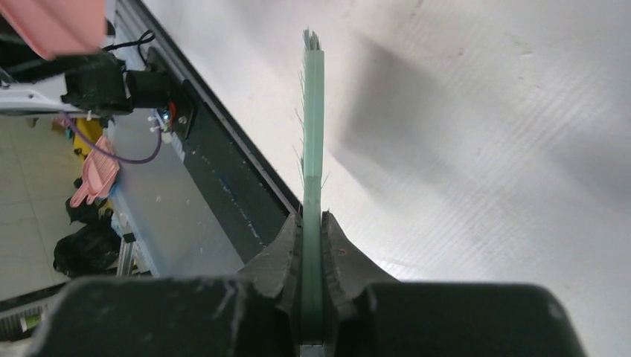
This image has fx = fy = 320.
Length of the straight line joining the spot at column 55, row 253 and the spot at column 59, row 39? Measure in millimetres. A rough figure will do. 2684 mm.
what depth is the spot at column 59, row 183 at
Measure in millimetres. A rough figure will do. 2716 mm.
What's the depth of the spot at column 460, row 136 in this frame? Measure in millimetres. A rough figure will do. 239 mm.
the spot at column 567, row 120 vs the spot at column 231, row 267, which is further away The spot at column 231, row 267.
